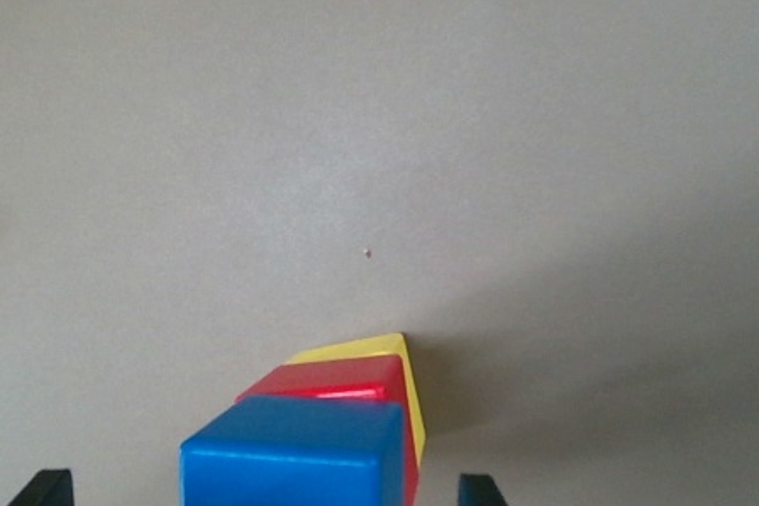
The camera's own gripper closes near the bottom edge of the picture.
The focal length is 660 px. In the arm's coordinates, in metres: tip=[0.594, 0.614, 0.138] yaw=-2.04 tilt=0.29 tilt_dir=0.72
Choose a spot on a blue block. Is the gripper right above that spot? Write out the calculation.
Blue block: at (290, 479)
Going straight down, the gripper lands at: (272, 491)
Gap right in the image ≈ 0.008 m
Gap up in the image ≈ 0.008 m
Image right, in the arm's axes = (cos(yaw), sin(yaw)) = (cos(-2.04), sin(-2.04)) = (-0.452, -0.892)
Image up, in the arm's axes = (-sin(yaw), cos(yaw)) = (0.892, -0.452)
Move = gap right × image right + gap up × image up = 0.008 × (-0.452, -0.892) + 0.008 × (0.892, -0.452) = (0.004, -0.011) m
New position = tip + move = (0.594, 0.614) + (0.004, -0.011) = (0.598, 0.603) m
Distance to move = √(0.004² + (-0.011)²) = 0.012 m
Lined up (within 0.02 m)? 0.012 < 0.02, so yes
